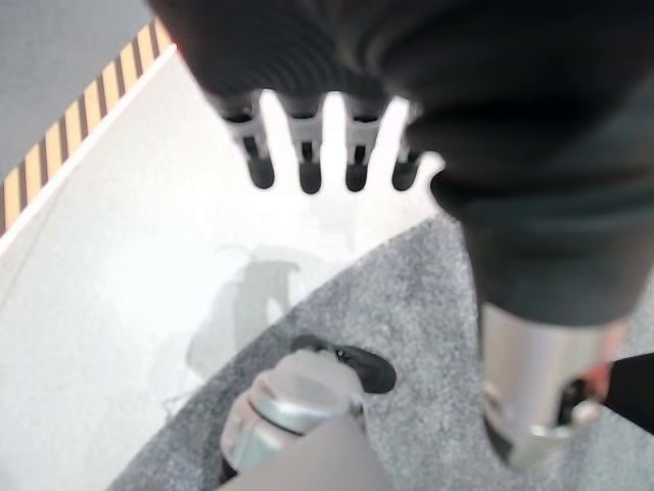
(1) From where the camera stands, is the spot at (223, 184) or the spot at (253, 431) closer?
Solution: Closer: the spot at (253, 431)
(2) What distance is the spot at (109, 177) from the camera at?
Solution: Somewhere near 66.9 centimeters.
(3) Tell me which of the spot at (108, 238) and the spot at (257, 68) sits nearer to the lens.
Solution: The spot at (257, 68) is closer.
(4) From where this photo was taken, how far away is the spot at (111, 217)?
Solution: Estimated at 64.8 centimeters.
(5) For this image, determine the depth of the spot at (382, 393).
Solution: It's 59.7 centimeters away.
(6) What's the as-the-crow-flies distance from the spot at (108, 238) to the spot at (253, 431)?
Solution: About 59.1 centimeters.
